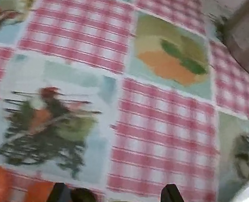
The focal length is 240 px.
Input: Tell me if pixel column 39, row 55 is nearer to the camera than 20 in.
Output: yes
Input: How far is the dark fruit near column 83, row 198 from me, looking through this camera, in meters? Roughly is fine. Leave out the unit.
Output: 0.17
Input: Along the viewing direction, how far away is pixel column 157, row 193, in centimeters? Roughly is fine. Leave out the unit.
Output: 21
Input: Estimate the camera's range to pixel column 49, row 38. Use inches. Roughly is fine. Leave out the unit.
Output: 10
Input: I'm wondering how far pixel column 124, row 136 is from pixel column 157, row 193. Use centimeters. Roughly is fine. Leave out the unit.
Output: 7
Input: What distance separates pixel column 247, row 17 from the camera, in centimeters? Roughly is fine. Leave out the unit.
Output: 31
